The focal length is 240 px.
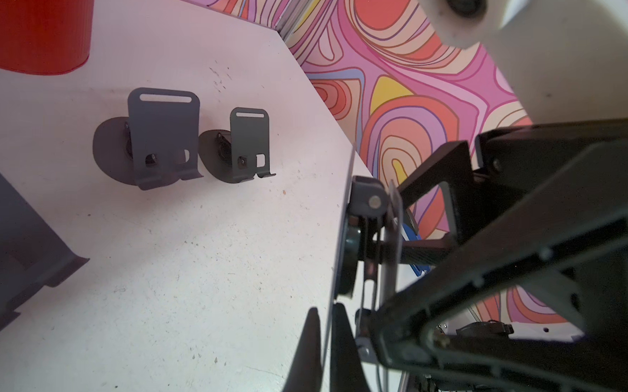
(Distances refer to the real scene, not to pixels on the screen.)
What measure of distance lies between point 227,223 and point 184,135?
0.11 metres

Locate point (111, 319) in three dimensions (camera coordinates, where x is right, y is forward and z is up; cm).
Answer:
(-15.8, 19.0, -9.0)

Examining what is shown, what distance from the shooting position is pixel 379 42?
573mm

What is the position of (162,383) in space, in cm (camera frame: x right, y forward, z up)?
(-11.9, 19.4, -13.9)

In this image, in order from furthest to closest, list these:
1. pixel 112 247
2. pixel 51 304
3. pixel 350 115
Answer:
pixel 350 115 > pixel 112 247 > pixel 51 304

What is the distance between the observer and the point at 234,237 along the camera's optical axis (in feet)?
0.95

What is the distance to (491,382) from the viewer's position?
0.268ft

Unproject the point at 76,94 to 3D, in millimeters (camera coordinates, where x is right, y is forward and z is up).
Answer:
(-243, 243, 97)

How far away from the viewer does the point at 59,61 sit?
0.756 ft

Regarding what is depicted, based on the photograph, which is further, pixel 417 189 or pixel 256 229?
pixel 256 229

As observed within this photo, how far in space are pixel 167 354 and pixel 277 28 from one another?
74.1 centimetres

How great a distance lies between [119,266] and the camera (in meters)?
0.21

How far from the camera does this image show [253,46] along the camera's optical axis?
1.704 ft

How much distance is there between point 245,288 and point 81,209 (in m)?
0.16

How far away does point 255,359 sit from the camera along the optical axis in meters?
0.24

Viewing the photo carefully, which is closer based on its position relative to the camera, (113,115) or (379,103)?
(113,115)

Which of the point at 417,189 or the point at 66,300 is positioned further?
the point at 66,300

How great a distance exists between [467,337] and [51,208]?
289 millimetres

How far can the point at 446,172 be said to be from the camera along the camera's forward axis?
0.13 metres

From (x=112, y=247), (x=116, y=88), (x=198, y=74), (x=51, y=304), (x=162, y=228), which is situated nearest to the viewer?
(x=51, y=304)

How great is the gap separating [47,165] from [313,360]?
272 millimetres

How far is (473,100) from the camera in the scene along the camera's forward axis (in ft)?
1.67

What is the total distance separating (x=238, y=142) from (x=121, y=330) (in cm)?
19.5
